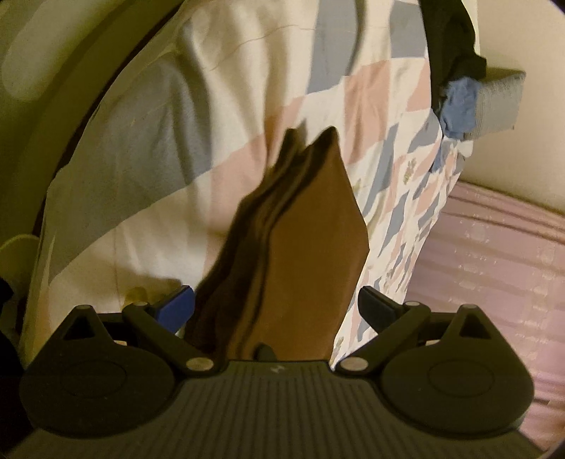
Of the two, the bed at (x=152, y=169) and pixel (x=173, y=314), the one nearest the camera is pixel (x=173, y=314).
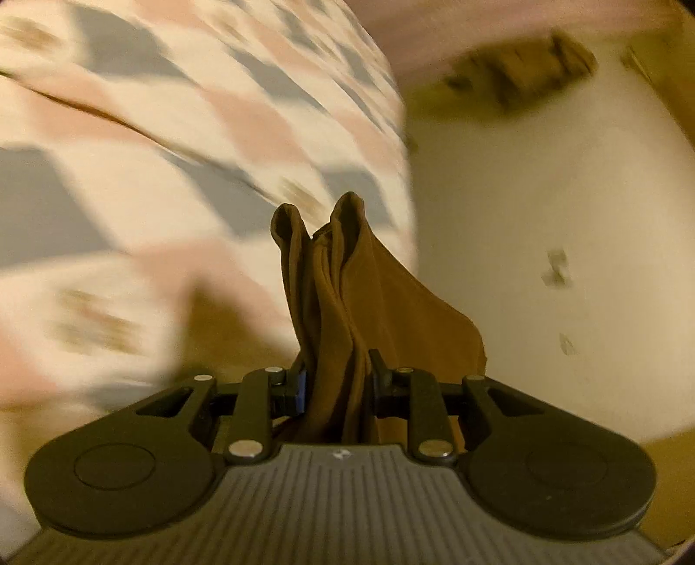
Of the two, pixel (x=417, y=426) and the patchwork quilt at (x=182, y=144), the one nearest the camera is pixel (x=417, y=426).
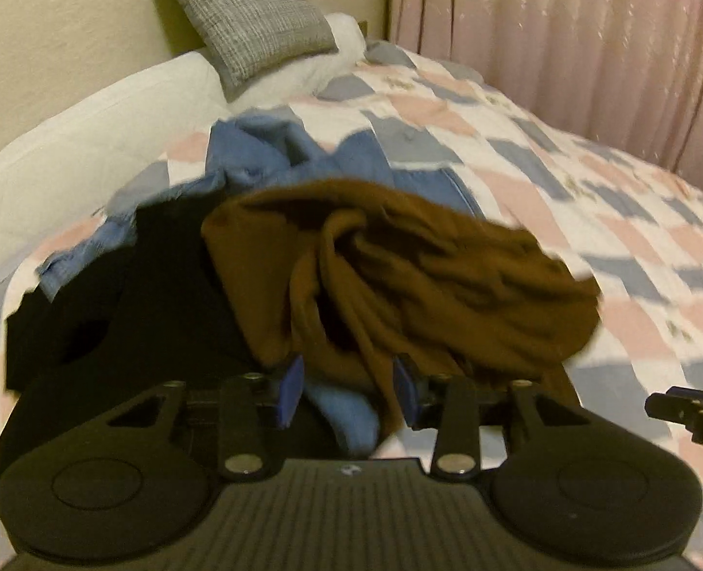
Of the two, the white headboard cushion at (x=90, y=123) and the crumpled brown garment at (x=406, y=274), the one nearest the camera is the crumpled brown garment.
